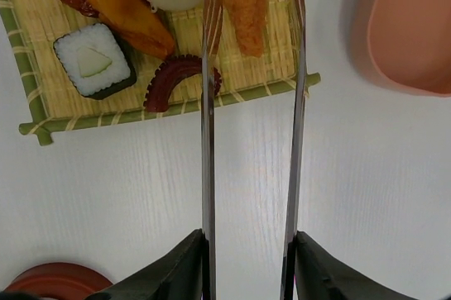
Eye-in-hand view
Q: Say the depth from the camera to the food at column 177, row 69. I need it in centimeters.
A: 23.5 cm
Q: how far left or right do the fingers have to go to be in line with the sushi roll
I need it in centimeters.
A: 11.0 cm left
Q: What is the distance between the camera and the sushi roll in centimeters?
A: 22.0 cm
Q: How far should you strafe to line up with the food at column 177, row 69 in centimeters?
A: 5.6 cm left
